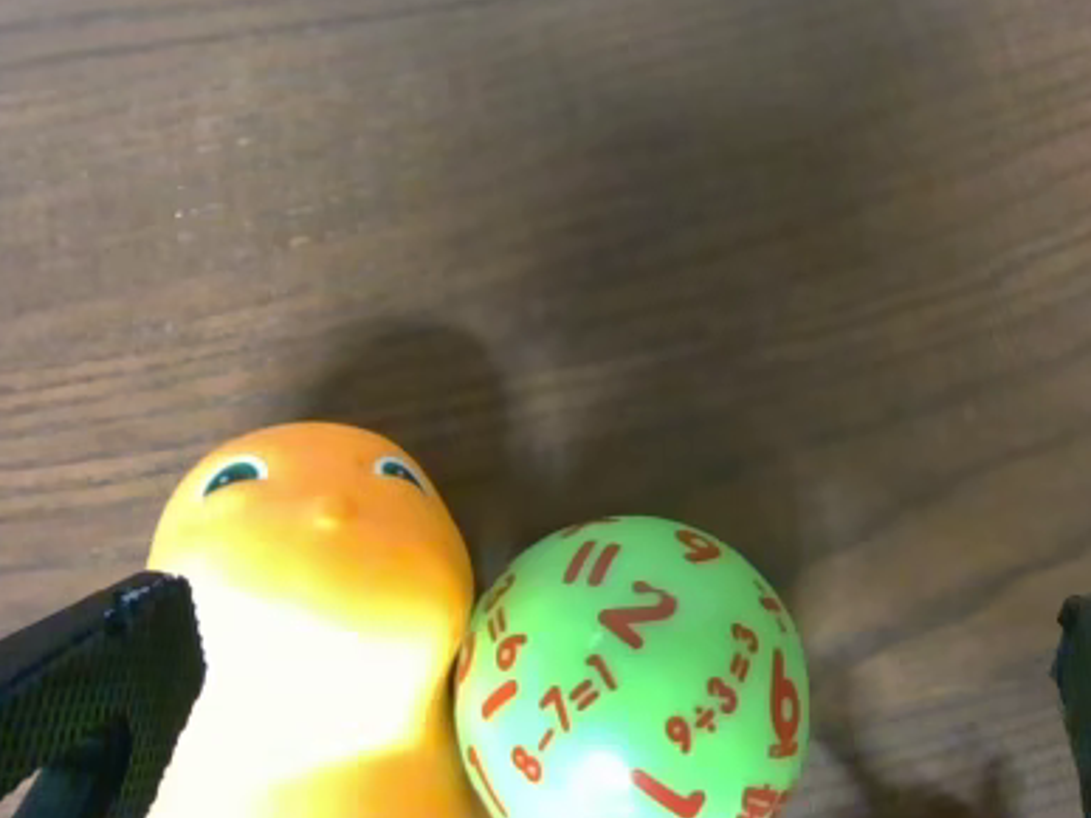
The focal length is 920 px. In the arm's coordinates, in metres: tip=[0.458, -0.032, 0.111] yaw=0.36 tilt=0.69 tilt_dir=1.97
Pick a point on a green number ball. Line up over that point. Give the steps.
Green number ball: pixel (630, 681)
Spot straight below the gripper: (631, 627)
Error right in the image ≈ 0.000 m
Error up in the image ≈ -0.009 m
Image right, in the arm's axes = (cos(yaw), sin(yaw)) = (cos(0.36), sin(0.36)) = (0.936, 0.352)
Image up, in the arm's axes = (-sin(yaw), cos(yaw)) = (-0.352, 0.936)
Move = error right × image right + error up × image up = 0.000 × (0.936, 0.352) + (-0.009) × (-0.352, 0.936) = (0.003, -0.008) m
New position = tip + move = (0.458, -0.032) + (0.003, -0.008) = (0.461, -0.040) m
Length of the move = √(0.003² + (-0.008)²) = 0.009 m
Lined up to begin with (within 0.02 m)? 0.009 < 0.02, so yes
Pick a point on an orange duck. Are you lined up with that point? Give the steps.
Orange duck: pixel (314, 624)
Spot straight below the gripper: (631, 627)
Error right in the image ≈ -0.053 m
Error up in the image ≈ -0.001 m
Image right, in the arm's axes = (cos(yaw), sin(yaw)) = (cos(0.36), sin(0.36)) = (0.936, 0.352)
Image up, in the arm's axes = (-sin(yaw), cos(yaw)) = (-0.352, 0.936)
Move = error right × image right + error up × image up = -0.053 × (0.936, 0.352) + (-0.001) × (-0.352, 0.936) = (-0.049, -0.020) m
New position = tip + move = (0.458, -0.032) + (-0.049, -0.020) = (0.409, -0.052) m
Length of the move = √((-0.049)² + (-0.020)²) = 0.053 m
Lined up (within 0.02 m)? 0.053 ≥ 0.02, so no
